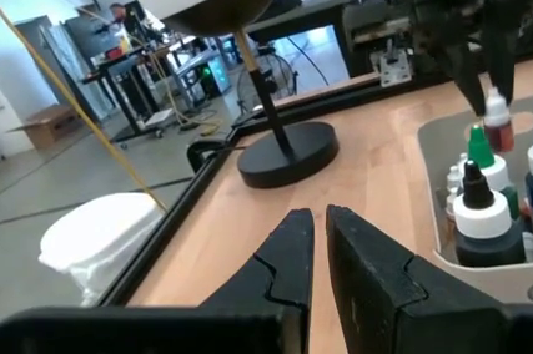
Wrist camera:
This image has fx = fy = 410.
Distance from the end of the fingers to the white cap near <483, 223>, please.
14.9 centimetres

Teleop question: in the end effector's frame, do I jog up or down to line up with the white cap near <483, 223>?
Down

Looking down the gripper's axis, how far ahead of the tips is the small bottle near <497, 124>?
17.4 centimetres

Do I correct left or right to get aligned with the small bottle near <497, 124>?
Right

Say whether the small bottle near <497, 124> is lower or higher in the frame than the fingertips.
Higher

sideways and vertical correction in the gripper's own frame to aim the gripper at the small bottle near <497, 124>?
Right 14.3 centimetres, then down 2.6 centimetres

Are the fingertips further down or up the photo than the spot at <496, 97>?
Down

